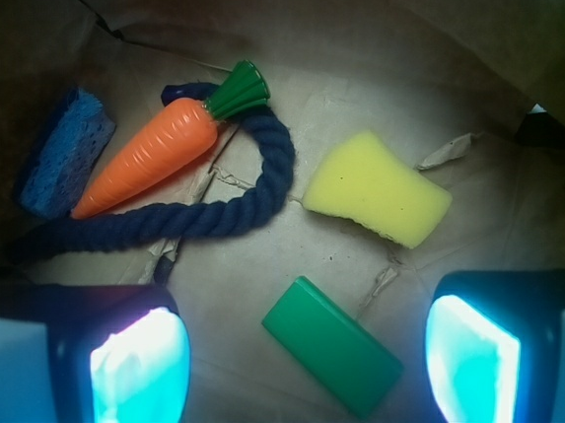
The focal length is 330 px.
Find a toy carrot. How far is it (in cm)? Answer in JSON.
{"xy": [155, 156], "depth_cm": 15.9}
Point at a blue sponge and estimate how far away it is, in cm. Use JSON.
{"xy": [65, 151], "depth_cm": 16.3}
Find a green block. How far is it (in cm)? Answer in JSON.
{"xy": [330, 346], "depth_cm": 14.4}
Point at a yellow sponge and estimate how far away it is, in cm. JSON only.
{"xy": [377, 189], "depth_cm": 13.4}
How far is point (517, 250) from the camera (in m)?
0.150
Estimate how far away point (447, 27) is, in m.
0.124
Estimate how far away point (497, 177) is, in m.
0.157
